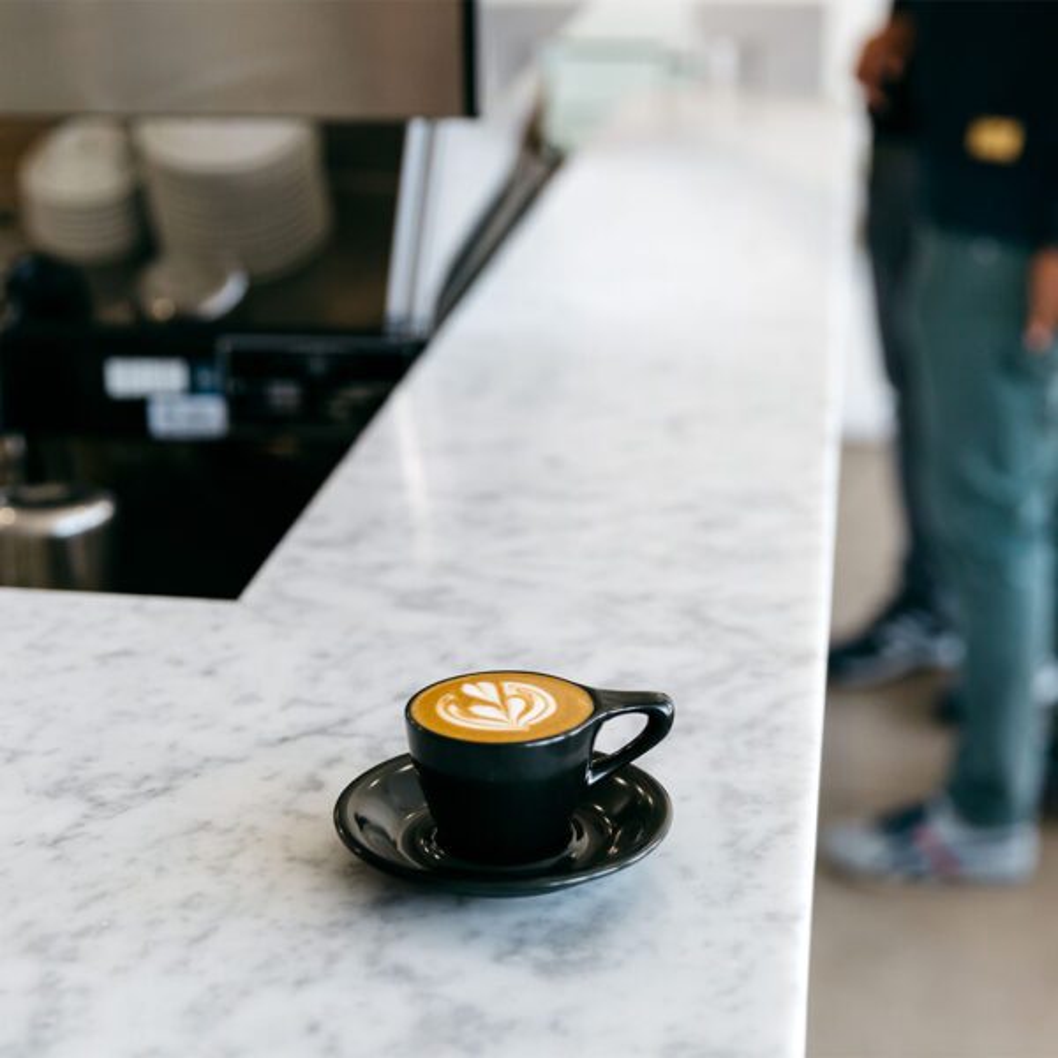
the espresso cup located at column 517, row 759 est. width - 0.09m.
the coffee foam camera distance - 1.24m.
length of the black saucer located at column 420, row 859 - 0.16m.
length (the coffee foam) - 0.09m.
